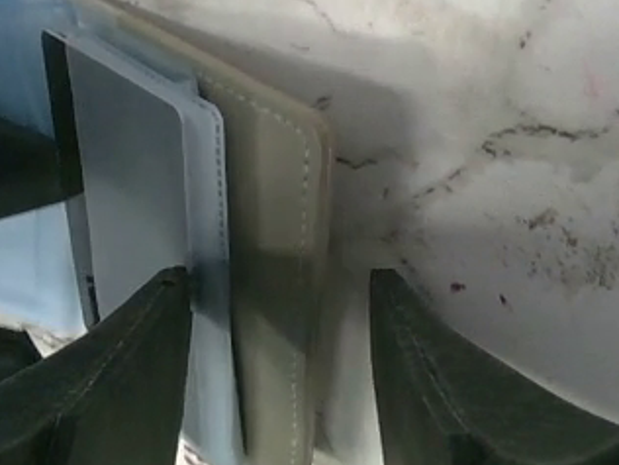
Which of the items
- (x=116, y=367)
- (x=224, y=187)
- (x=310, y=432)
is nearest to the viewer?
(x=116, y=367)

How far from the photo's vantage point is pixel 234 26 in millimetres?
145

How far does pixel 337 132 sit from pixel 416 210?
2.0 centimetres

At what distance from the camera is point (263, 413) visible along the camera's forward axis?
0.166 meters

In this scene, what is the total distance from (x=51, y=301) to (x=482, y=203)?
0.422 ft

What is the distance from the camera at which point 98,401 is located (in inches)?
3.38

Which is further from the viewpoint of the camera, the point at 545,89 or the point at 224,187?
the point at 224,187

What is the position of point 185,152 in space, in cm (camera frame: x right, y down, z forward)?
(-2.3, -1.5, 14.3)

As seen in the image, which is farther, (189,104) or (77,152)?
(77,152)

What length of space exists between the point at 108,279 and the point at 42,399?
103mm

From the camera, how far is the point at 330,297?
0.537 ft

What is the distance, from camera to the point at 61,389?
90mm

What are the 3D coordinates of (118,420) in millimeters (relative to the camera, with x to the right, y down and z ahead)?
(-23, 22, 92)

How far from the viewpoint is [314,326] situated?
0.148 meters

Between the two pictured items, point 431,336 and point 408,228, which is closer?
point 431,336

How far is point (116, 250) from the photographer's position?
178 millimetres

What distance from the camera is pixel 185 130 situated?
5.52 inches

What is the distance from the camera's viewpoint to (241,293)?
0.153 m

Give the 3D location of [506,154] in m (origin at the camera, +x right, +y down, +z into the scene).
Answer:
(0.032, -0.013, 0.124)

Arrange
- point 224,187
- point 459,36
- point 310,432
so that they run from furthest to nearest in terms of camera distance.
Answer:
point 310,432 > point 224,187 > point 459,36

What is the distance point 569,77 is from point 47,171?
120mm

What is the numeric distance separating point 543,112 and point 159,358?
0.229 ft

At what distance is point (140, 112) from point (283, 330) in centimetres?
5.1
